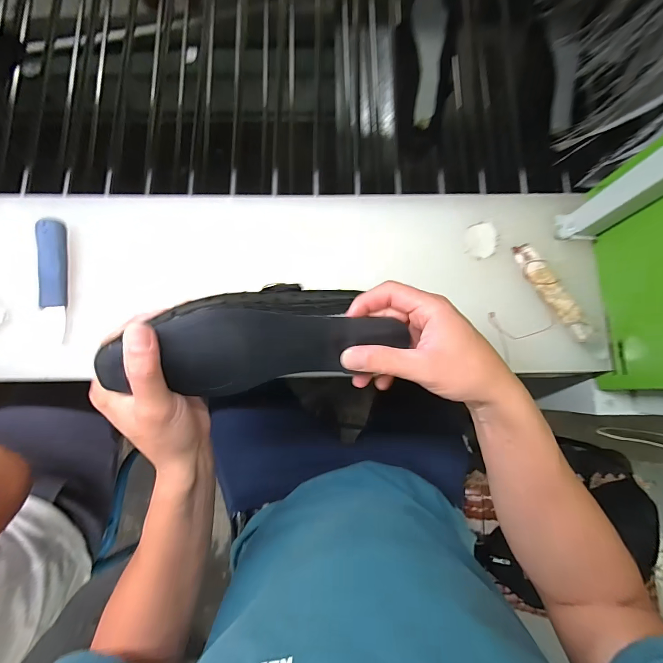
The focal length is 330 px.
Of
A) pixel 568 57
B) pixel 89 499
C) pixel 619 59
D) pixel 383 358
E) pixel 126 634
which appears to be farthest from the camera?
pixel 89 499

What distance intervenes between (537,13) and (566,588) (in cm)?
72.8

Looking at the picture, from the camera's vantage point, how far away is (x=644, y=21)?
36.5 cm

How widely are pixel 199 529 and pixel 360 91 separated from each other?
90.1 centimetres

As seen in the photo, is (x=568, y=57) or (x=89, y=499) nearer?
(x=568, y=57)

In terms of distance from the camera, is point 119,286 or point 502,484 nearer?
point 502,484

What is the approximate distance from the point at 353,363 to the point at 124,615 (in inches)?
12.59

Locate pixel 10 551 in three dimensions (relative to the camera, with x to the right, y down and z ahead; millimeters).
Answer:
(-421, 289, 438)

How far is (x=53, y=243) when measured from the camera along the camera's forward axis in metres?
0.416

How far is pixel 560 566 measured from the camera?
295mm

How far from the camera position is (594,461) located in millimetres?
629

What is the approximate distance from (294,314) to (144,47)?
73.3 centimetres

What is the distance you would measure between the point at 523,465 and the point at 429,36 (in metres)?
0.571

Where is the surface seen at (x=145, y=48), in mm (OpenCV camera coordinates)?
(-365, -557, 658)

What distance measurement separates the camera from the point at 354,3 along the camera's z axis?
2.646ft

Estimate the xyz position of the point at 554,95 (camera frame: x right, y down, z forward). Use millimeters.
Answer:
(318, -337, 477)

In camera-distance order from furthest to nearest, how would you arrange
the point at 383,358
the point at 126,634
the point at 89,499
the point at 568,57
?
the point at 89,499 > the point at 568,57 > the point at 126,634 > the point at 383,358

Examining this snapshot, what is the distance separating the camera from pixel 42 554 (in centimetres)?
46.7

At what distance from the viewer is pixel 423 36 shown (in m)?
0.479

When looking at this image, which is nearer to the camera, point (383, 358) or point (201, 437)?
point (383, 358)

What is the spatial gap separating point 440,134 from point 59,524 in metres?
0.828

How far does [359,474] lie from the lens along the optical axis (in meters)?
0.433

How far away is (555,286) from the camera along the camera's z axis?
0.413 m
